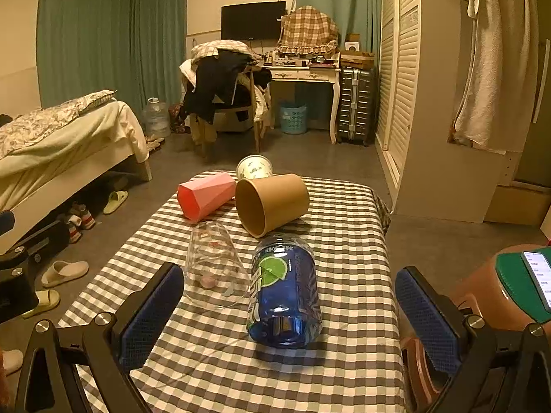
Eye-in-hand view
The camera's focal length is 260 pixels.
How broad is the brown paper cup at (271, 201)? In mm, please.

75mm

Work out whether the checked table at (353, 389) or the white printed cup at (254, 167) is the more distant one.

the white printed cup

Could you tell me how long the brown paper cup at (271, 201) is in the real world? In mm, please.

116mm

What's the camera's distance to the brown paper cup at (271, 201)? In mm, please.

346mm

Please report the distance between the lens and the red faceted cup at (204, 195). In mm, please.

396mm

